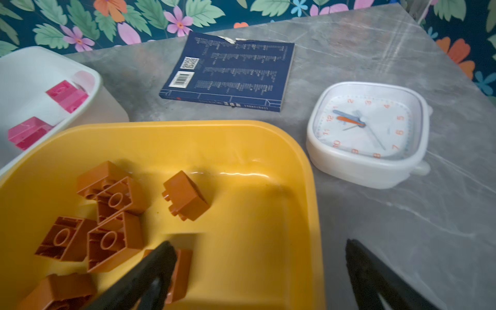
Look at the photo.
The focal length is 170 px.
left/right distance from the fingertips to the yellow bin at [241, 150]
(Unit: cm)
left 1.7 cm
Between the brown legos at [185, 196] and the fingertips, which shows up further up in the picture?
the brown legos at [185, 196]
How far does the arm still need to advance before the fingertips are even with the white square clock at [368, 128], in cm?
around 8.2 cm
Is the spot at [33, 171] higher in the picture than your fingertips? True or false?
true
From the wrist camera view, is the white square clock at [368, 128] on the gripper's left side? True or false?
false
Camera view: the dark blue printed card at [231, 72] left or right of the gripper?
left
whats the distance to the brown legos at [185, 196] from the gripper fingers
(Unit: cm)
around 8.5 cm
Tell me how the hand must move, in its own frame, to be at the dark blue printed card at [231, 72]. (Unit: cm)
left 4.2 cm, up 7.0 cm and forward 23.0 cm
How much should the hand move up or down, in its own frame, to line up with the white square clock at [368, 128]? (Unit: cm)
up 3.7 cm
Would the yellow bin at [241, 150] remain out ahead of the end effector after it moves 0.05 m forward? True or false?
true
